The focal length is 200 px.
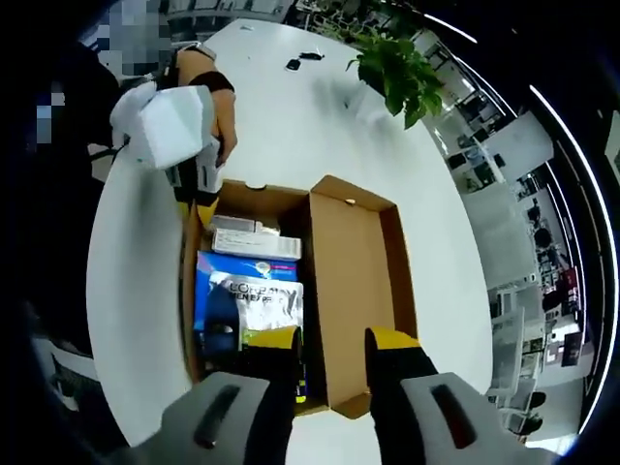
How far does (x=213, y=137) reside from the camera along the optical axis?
163 millimetres

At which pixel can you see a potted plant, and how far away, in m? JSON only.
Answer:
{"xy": [402, 73], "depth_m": 0.394}

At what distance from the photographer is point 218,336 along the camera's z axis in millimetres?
194

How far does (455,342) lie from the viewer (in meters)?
0.453

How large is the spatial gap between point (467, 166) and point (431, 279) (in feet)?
12.862

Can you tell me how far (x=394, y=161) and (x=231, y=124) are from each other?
543 millimetres

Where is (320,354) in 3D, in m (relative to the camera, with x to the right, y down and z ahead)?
(-0.004, 0.142, 0.218)

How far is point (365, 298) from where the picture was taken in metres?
0.285

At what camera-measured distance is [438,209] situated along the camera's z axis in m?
0.621

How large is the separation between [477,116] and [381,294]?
557.7 cm

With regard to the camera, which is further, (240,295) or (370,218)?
(370,218)

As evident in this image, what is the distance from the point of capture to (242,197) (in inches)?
10.61

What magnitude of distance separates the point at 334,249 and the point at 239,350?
7.11 inches

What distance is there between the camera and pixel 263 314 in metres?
0.227

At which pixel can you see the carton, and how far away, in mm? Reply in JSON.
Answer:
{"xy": [257, 242], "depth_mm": 254}

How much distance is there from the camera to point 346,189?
0.969 ft

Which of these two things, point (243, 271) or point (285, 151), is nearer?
point (243, 271)

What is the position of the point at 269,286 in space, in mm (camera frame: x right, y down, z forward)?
(-67, 62, 244)

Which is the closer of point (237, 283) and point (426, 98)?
point (237, 283)

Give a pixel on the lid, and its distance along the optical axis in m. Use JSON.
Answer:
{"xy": [360, 291], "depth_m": 0.284}

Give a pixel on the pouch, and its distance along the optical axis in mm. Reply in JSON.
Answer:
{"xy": [247, 310], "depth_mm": 221}

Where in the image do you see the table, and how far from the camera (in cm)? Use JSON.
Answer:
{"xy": [291, 116], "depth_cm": 46.4}

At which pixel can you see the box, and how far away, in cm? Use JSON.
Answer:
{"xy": [253, 194], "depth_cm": 26.7}
